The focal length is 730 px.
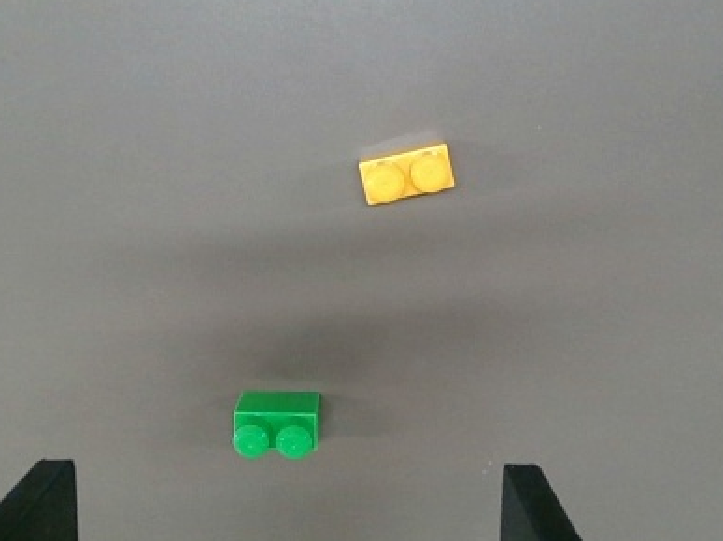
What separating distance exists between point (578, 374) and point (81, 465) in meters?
0.41

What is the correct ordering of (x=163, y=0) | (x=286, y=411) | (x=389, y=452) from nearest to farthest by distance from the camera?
(x=163, y=0)
(x=286, y=411)
(x=389, y=452)

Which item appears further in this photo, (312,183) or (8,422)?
(8,422)

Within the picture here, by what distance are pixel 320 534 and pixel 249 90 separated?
0.36 meters

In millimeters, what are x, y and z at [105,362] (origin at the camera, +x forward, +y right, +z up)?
(573, -202, -72)

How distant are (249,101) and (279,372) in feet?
0.69

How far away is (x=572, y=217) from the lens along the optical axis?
544mm

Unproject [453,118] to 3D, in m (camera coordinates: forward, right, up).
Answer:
(0.524, 0.067, 0.112)

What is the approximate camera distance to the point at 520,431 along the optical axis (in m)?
0.59

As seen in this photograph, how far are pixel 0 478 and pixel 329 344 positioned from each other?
0.972 feet

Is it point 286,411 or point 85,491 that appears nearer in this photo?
point 286,411

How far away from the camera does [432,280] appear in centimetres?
55.7

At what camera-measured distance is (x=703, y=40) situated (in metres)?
0.51

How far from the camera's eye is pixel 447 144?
529 mm

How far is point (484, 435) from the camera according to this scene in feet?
1.94

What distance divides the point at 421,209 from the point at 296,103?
12.2 centimetres

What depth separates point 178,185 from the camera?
1.756 feet

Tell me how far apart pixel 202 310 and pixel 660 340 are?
354 millimetres

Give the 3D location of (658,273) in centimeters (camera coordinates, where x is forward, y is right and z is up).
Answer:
(55.6, 22.5, -0.1)

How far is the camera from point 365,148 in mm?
529

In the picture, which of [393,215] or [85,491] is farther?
[85,491]

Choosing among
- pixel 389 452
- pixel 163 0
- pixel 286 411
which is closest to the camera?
pixel 163 0

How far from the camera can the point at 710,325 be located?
568mm
